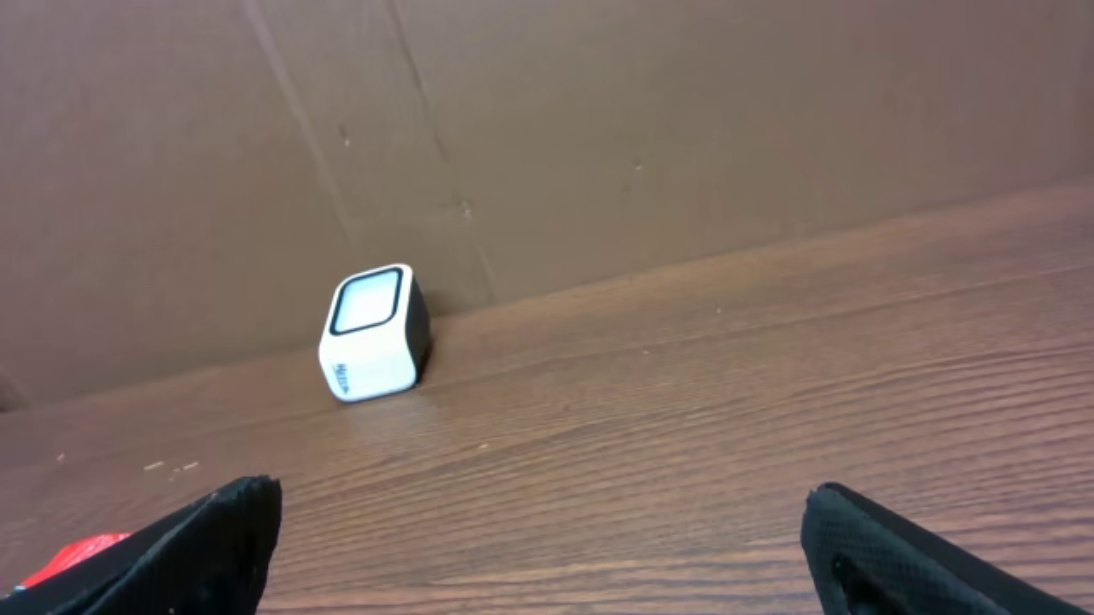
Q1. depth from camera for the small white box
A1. Approximately 522 millimetres

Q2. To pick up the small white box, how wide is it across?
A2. Approximately 111 millimetres

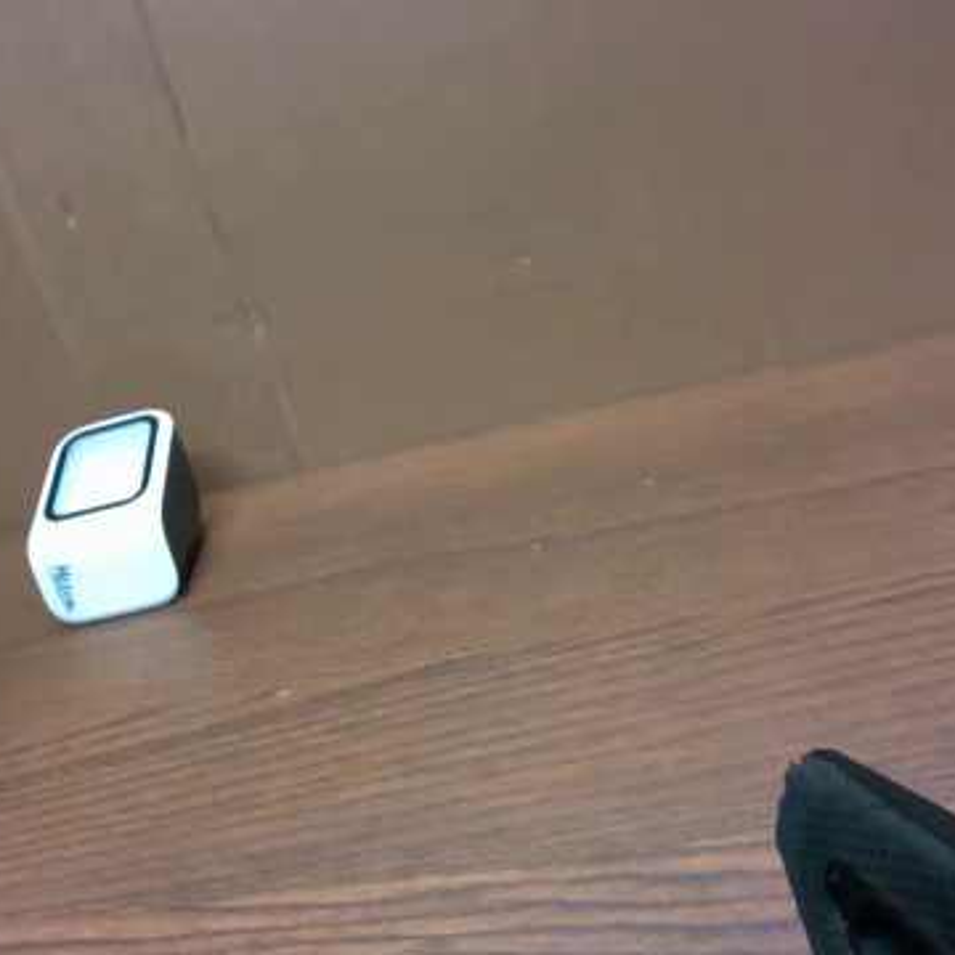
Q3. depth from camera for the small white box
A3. Approximately 522 millimetres

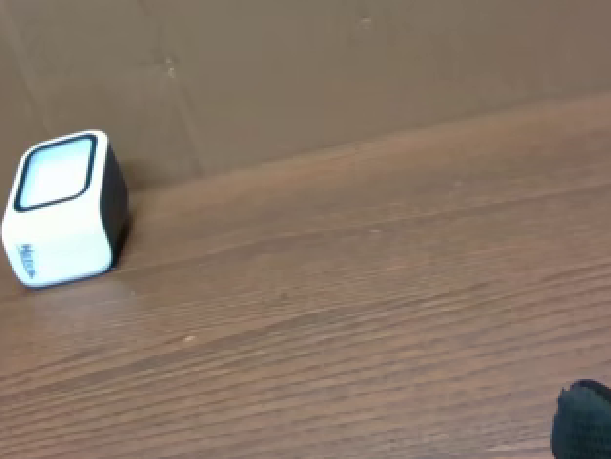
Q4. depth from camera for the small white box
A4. Approximately 522 millimetres

